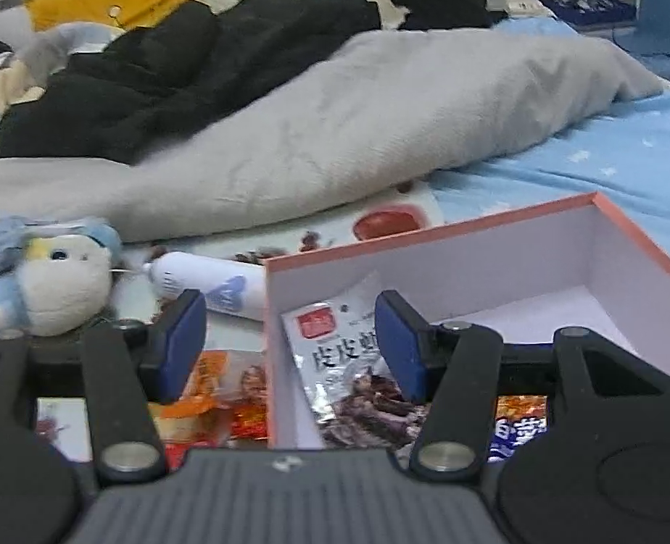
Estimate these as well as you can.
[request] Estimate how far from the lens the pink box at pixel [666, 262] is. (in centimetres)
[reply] approximately 39 centimetres
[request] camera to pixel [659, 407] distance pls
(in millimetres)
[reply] approximately 65 millimetres
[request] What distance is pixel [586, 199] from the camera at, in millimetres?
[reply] approximately 483 millimetres
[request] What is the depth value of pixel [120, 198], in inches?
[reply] approximately 26 inches
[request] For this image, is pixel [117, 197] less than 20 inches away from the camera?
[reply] nope
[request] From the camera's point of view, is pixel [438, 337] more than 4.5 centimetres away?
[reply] yep
